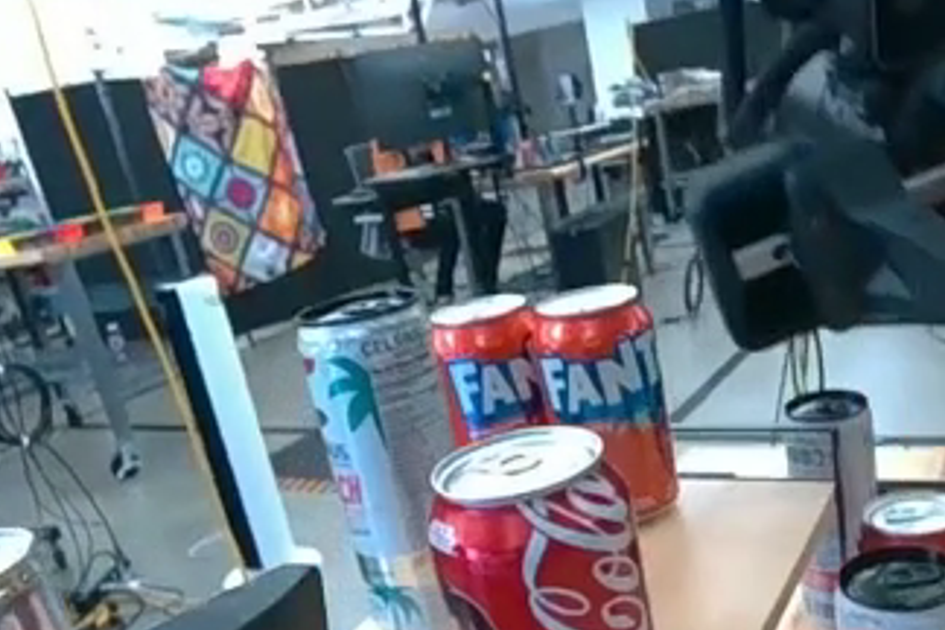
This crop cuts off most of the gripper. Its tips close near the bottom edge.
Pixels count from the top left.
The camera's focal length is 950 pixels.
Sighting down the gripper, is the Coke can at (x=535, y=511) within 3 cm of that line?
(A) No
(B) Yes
A
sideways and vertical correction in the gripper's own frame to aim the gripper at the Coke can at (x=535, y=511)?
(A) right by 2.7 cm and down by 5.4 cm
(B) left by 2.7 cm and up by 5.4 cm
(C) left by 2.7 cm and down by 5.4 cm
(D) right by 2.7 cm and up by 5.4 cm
C
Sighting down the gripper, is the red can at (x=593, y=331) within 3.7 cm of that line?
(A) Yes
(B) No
B
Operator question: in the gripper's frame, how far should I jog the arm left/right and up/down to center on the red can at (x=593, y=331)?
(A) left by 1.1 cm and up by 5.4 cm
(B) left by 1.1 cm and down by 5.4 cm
B
